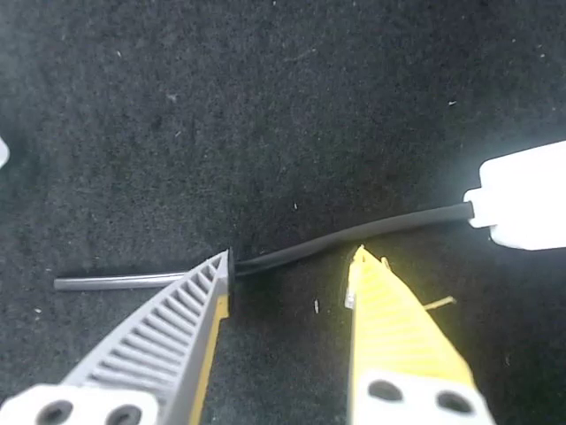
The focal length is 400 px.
Range to the surface at x=487, y=240? Answer: 13.3 cm
Range to the surface at x=367, y=204? Answer: 13.4 cm
Range to the surface at x=116, y=46? Answer: 13.6 cm
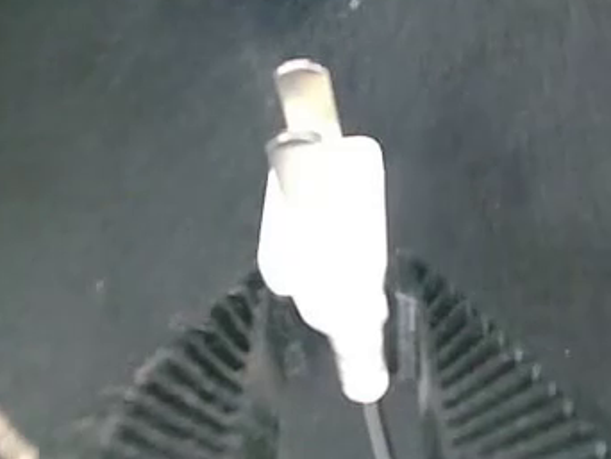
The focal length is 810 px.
Range to the white plug at pixel x=320, y=191? Answer: 10.9 cm
Range to the surface at x=583, y=243? Answer: 15.6 cm
Range to the surface at x=18, y=250? Answer: 16.3 cm
